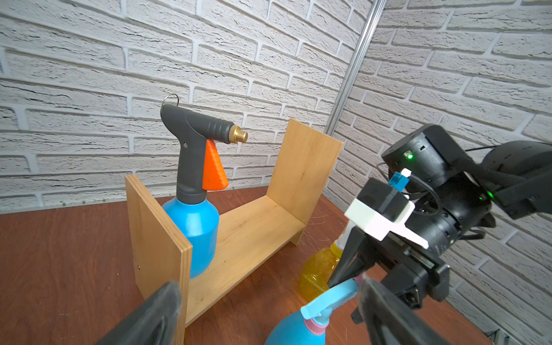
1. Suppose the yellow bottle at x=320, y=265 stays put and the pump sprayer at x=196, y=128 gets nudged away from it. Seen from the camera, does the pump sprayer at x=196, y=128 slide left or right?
left
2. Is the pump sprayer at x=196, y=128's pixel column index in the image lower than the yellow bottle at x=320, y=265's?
yes
